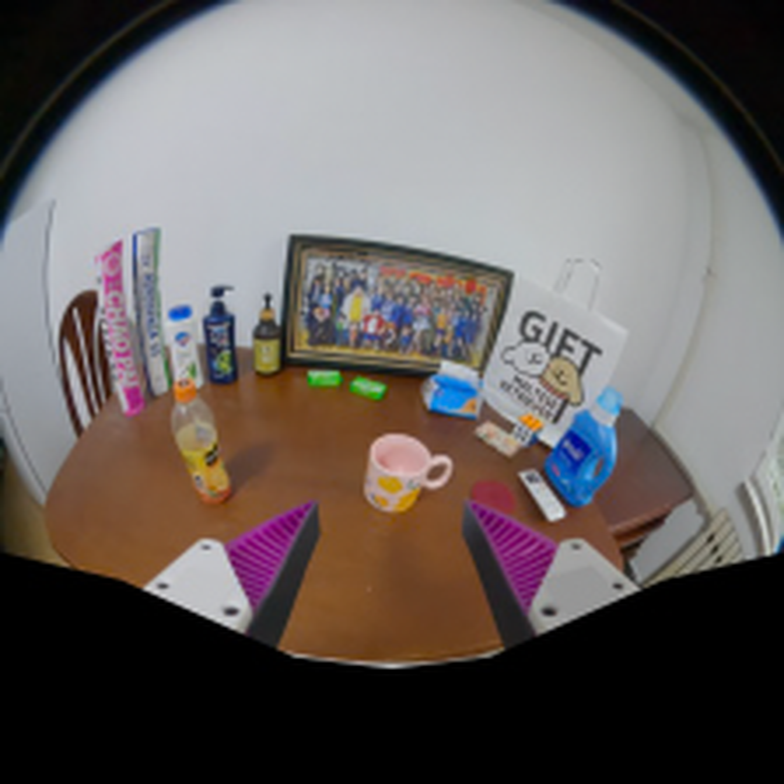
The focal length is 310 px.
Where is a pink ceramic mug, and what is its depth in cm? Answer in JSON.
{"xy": [386, 484], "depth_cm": 44.2}
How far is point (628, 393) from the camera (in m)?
1.180
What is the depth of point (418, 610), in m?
0.331
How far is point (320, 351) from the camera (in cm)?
81.9
